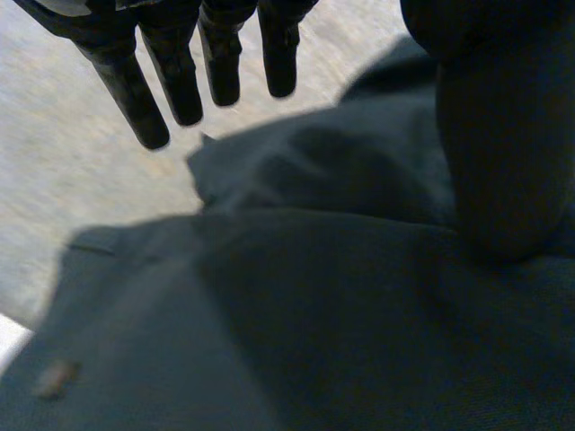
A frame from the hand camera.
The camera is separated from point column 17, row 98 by 41.5 centimetres.
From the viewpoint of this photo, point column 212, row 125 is 50.4 centimetres away.
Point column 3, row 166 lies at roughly 41.7 centimetres from the camera.
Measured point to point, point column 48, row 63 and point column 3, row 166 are 13.6 centimetres apart.
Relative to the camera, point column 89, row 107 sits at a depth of 44.4 centimetres.
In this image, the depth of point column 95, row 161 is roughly 45.3 centimetres.
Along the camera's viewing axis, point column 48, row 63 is 42.3 centimetres out.
